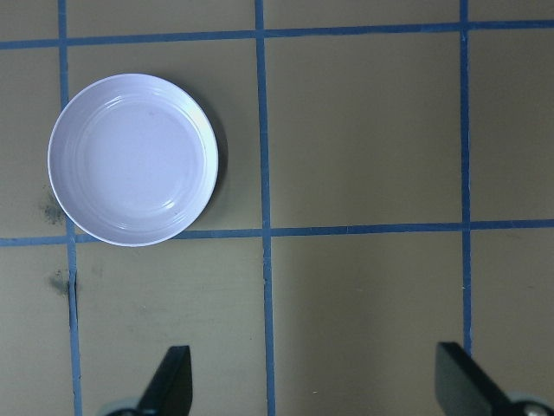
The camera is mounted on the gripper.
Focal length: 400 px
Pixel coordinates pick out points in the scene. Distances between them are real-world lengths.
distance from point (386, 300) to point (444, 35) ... 324 mm
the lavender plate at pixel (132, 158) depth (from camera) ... 484 mm
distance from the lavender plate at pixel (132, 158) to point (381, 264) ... 326 mm
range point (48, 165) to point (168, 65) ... 182 mm
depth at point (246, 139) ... 483 mm
